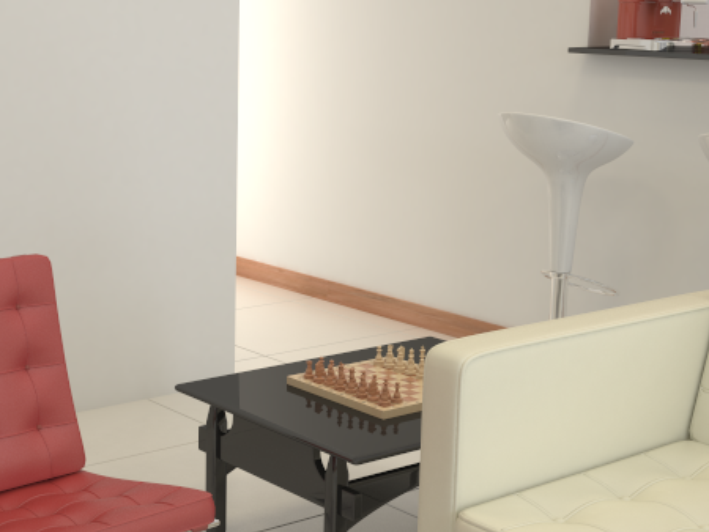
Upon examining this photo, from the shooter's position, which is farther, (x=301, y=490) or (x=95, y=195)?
(x=95, y=195)

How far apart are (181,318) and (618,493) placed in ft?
7.54

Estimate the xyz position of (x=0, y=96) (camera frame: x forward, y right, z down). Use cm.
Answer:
(426, -110, -53)

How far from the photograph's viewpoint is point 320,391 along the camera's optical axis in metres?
3.49

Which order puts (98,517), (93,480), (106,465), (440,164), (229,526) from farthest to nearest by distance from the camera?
(440,164), (106,465), (229,526), (93,480), (98,517)

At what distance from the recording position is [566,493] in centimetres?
283

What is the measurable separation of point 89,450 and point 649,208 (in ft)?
7.12

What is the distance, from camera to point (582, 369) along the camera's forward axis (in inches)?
114

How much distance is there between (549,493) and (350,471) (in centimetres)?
144

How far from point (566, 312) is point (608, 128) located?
0.71m

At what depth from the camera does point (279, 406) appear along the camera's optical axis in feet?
11.1

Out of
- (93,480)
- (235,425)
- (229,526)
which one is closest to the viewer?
(93,480)

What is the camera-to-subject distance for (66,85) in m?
4.41

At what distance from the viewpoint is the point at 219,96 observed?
15.8 feet

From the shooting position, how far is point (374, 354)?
3.90m

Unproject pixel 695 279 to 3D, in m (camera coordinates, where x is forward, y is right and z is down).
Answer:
(4.98, 1.16, 0.05)

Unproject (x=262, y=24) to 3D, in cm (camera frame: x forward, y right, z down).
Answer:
(659, -44, -115)

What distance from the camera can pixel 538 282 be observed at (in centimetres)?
551

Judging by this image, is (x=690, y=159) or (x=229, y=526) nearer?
(x=229, y=526)

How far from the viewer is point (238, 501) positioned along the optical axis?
3.91 metres

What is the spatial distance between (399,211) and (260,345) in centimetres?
90

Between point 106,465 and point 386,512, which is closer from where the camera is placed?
point 386,512

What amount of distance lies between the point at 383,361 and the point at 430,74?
2.33 metres
